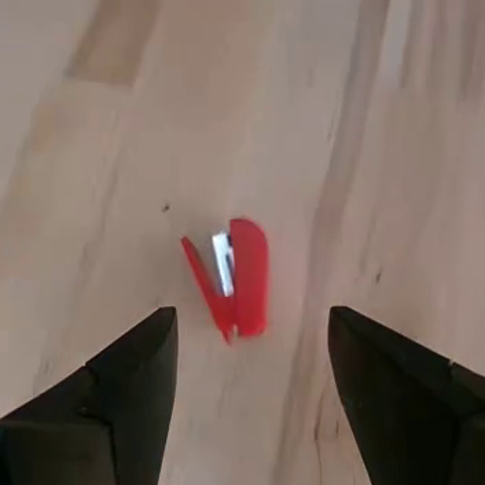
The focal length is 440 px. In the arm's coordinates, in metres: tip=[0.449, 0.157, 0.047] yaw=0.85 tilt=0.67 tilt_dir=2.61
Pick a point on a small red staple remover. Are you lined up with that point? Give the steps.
Small red staple remover: pixel (238, 307)
Spot straight below the gripper: (266, 340)
Gap right in the picture ≈ -0.009 m
Gap up in the picture ≈ 0.010 m
Picture right, in the arm's axes = (cos(yaw), sin(yaw)) = (cos(0.85), sin(0.85)) = (0.660, 0.751)
Picture up, in the arm's axes = (-sin(yaw), cos(yaw)) = (-0.751, 0.660)
Move = gap right × picture right + gap up × picture up = -0.009 × (0.660, 0.751) + 0.010 × (-0.751, 0.660) = (-0.013, 0.000) m
Goal = tip + move = (0.449, 0.157) + (-0.013, 0.000) = (0.436, 0.157) m
Distance to move = √((-0.013)² + 0.000²) = 0.013 m
Lined up (within 0.02 m)? 0.013 < 0.02, so yes
